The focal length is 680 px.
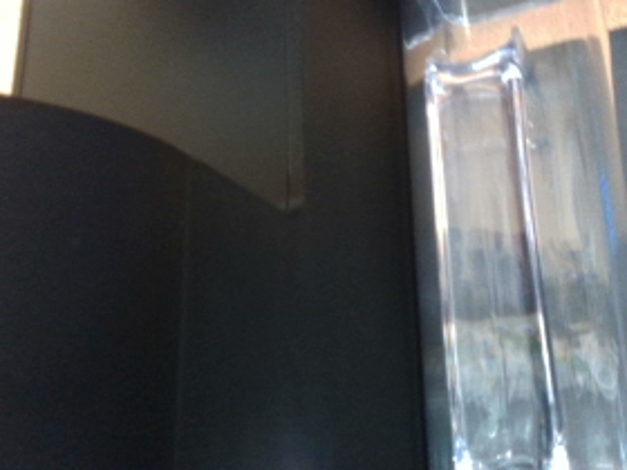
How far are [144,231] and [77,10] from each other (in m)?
0.15

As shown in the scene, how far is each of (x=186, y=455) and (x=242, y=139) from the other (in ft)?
0.32

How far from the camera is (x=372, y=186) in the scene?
0.23 metres

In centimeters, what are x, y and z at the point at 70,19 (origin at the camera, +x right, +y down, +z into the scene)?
(-8.5, -7.6, 24.0)

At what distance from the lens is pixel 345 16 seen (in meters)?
0.24

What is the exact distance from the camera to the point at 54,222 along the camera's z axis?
0.368 feet

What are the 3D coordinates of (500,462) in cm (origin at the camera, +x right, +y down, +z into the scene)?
(4.7, 5.7, 17.5)

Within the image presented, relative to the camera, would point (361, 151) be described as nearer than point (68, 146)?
No

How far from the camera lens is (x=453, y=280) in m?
0.19

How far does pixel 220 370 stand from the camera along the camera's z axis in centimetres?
13.8

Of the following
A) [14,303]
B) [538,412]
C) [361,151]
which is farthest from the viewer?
[361,151]

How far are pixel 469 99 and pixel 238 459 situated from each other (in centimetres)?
12.0

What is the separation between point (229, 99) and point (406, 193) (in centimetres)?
8.6

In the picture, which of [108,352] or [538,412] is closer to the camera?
[108,352]

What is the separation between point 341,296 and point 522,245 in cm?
5.1

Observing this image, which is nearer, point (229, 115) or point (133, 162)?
point (133, 162)

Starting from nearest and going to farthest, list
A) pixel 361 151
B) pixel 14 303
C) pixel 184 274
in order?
1. pixel 14 303
2. pixel 184 274
3. pixel 361 151

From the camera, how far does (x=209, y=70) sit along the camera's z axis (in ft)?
0.68

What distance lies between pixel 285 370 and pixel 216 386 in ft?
0.09

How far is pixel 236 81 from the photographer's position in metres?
0.20

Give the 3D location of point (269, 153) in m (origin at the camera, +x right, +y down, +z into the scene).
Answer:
(-0.012, -0.023, 0.190)

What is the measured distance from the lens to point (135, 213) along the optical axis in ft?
0.40

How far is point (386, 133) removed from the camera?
251 mm
